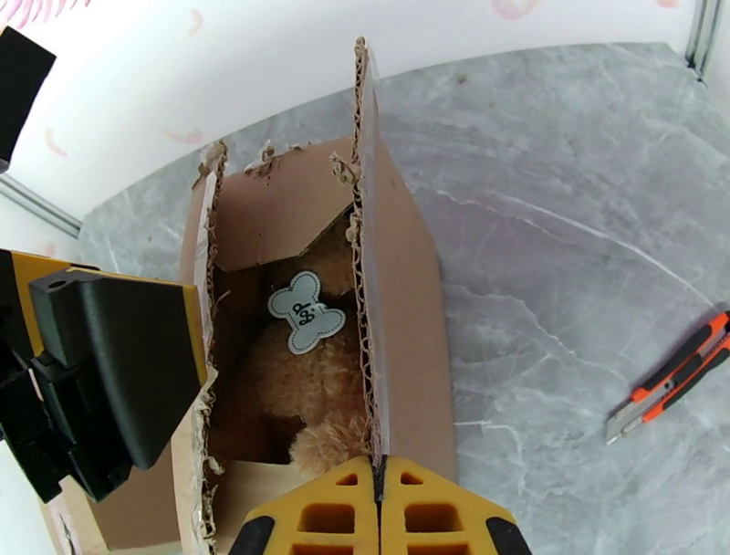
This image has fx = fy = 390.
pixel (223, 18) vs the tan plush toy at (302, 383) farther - pixel (223, 18)
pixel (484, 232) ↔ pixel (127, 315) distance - 30.4 cm
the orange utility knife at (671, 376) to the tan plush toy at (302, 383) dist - 28.4 cm
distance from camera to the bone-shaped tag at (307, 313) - 21.3 cm
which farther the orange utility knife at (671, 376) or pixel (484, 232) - pixel (484, 232)
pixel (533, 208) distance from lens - 33.0 cm
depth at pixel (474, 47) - 40.1 cm
